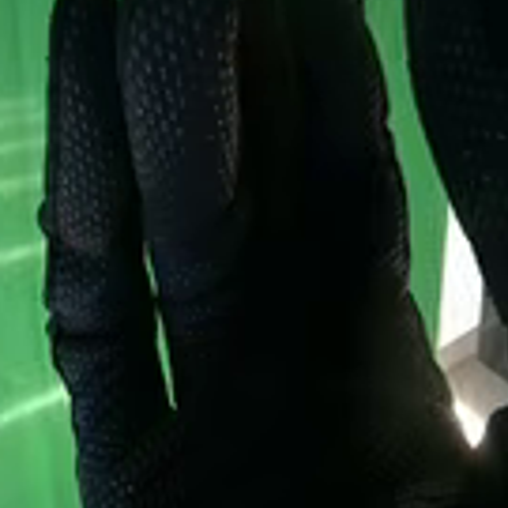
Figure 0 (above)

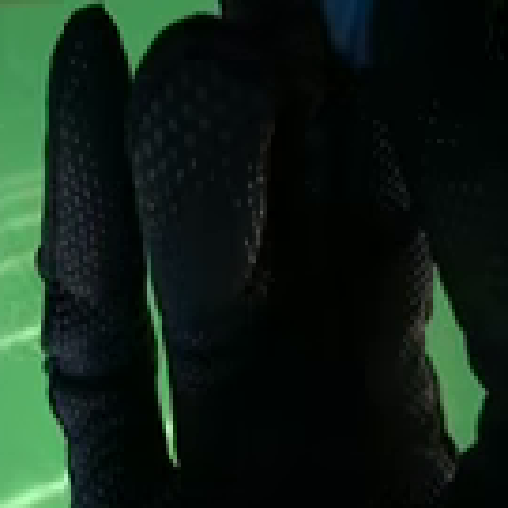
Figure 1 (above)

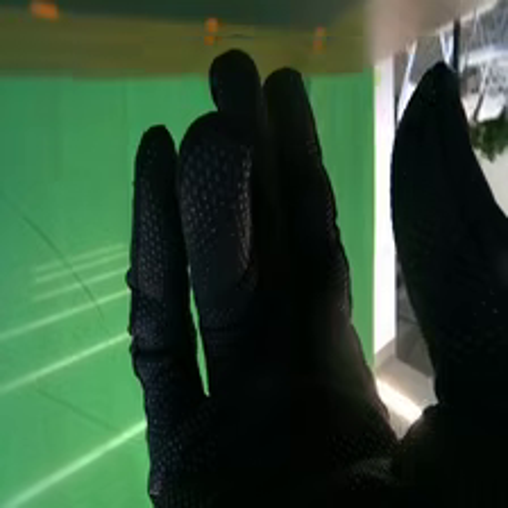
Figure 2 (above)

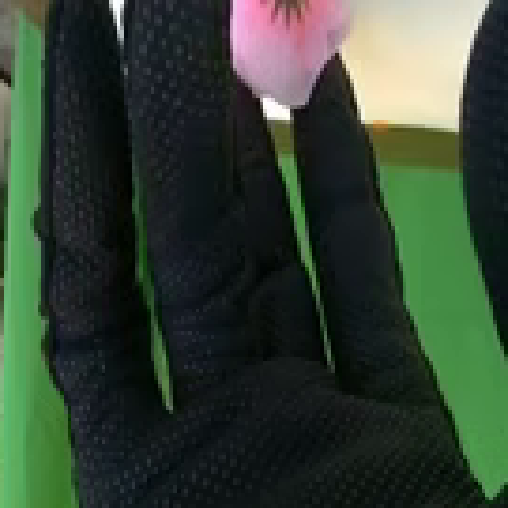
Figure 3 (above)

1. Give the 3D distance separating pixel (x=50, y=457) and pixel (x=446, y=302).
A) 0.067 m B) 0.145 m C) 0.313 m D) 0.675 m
D
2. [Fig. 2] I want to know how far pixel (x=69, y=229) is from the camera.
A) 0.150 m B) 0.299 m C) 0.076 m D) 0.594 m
D
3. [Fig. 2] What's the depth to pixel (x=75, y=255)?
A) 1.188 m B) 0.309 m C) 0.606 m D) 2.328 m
C
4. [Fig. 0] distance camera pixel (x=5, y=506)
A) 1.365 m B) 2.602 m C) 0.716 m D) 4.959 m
C
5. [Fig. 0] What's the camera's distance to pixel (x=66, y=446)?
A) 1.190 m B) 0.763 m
B
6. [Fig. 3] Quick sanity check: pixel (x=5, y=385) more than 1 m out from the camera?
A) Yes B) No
B
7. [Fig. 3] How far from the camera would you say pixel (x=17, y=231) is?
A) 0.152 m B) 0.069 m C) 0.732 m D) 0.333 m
C
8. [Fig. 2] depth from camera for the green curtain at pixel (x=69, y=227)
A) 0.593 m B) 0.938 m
A
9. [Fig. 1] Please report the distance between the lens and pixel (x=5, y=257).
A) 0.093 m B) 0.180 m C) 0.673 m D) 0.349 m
C
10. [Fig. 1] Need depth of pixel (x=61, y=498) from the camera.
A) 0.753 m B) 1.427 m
A
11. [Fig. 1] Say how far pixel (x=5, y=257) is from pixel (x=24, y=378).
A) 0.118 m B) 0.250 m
A
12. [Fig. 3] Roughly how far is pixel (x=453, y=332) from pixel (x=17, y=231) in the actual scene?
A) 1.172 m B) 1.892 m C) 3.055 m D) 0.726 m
D
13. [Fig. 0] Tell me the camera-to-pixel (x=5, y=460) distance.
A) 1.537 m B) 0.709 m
B
